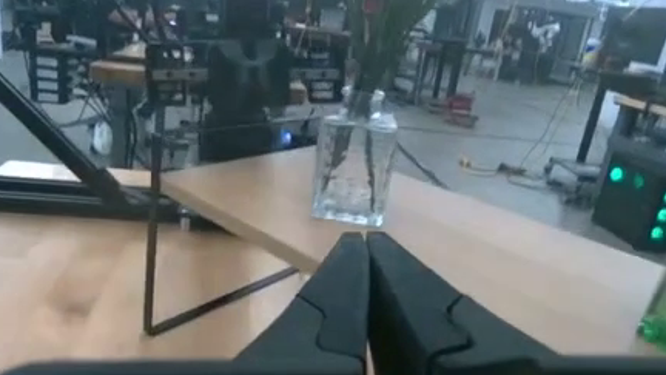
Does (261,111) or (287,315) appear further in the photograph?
(261,111)

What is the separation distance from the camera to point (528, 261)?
1.068 ft

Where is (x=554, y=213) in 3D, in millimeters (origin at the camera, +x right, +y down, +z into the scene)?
(1434, 168, 3264)

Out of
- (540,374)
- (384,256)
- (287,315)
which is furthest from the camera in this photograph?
(384,256)

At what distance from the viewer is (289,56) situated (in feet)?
1.514

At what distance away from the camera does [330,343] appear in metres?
0.062

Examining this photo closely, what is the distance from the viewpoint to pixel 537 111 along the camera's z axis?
3976 mm

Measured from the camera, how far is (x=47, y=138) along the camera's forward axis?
1.865 ft

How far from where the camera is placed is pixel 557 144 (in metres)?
3.867

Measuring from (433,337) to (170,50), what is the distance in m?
0.429

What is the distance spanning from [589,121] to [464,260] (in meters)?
3.876

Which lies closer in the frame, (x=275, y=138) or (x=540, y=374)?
(x=540, y=374)

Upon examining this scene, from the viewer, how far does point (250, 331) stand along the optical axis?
448mm

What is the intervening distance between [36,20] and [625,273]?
6.588 feet

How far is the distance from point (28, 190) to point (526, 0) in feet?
13.514

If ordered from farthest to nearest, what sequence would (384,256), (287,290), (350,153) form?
(287,290)
(350,153)
(384,256)

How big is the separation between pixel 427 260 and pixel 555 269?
0.085 meters

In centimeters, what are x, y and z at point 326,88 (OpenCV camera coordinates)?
(-0.7, -9.6, 48.1)

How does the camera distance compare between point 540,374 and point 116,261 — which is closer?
point 540,374

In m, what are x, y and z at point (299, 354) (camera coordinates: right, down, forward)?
(-0.004, 0.020, 0.060)

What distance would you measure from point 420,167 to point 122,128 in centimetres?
242.9

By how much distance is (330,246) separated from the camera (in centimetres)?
30.7

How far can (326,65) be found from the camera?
477 millimetres
